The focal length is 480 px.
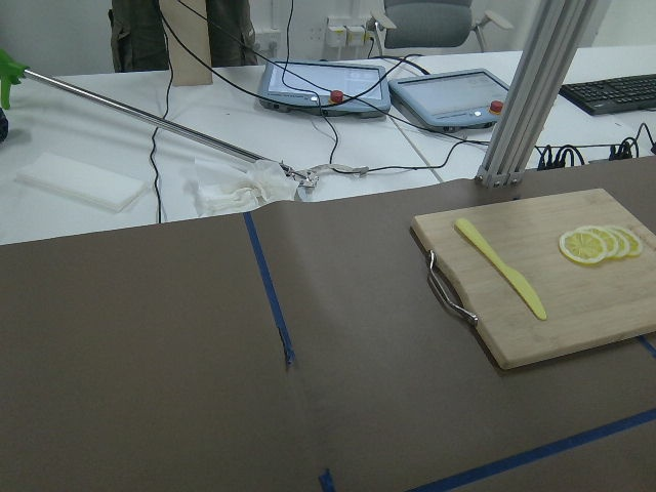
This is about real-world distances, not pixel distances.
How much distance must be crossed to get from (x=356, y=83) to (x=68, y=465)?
0.97 meters

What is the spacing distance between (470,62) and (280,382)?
1179mm

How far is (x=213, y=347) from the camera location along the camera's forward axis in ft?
1.62

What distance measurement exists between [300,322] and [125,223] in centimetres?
40.1

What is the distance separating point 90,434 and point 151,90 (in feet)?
2.85

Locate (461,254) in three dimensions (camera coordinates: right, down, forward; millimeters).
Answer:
(167, 7, 599)

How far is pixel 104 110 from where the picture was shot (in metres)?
1.01

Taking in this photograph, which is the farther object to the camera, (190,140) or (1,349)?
(190,140)

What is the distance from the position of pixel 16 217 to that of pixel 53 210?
0.05 meters

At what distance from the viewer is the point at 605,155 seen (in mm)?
1050

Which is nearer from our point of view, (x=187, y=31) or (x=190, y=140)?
(x=190, y=140)

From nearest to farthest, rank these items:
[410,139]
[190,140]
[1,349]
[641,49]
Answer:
[1,349]
[190,140]
[410,139]
[641,49]

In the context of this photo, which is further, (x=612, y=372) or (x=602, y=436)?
(x=612, y=372)

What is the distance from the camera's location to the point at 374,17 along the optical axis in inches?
76.89

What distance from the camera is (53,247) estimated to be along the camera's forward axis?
0.57 metres

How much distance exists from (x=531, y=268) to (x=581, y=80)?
1.00m

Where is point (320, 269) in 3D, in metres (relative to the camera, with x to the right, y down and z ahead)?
(-0.010, 0.025, 0.585)

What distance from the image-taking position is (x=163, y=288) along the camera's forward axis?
54.3cm

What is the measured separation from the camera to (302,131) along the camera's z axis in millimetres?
1014

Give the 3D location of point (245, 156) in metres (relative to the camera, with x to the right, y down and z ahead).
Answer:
(-0.152, -0.169, 0.871)

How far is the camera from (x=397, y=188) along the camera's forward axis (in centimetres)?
90.4

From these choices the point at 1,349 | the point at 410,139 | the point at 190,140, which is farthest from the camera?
the point at 410,139

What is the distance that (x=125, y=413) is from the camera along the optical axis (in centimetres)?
43.6
